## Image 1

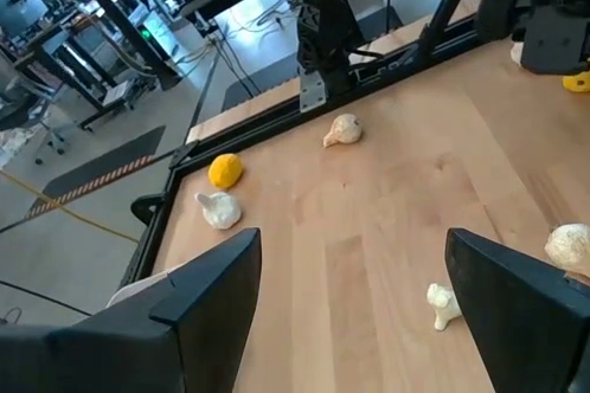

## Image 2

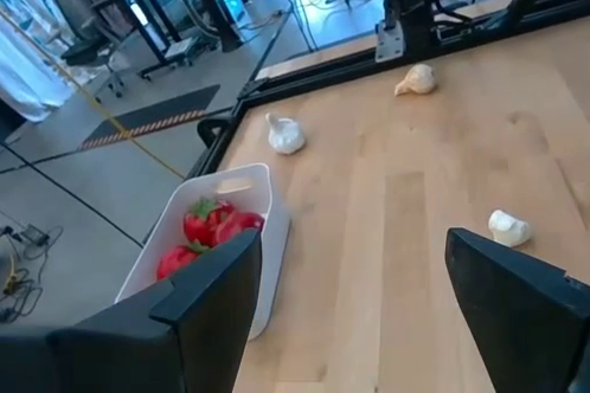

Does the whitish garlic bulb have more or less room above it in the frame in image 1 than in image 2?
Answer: more
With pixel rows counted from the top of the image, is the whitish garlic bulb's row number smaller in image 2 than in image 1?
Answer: yes
